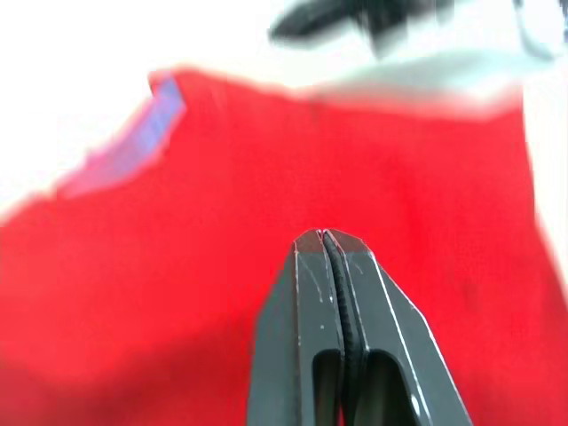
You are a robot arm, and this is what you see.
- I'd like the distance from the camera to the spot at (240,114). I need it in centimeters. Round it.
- I'd estimate 18 cm.
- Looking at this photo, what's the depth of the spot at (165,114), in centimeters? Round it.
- About 20 cm from the camera.
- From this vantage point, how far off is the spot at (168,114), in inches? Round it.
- 8 in from the camera.
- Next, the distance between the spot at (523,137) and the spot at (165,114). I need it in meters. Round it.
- approx 0.18 m
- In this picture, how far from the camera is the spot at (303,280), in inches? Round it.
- The spot at (303,280) sits about 3 in away.
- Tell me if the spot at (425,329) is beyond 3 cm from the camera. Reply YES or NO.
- YES
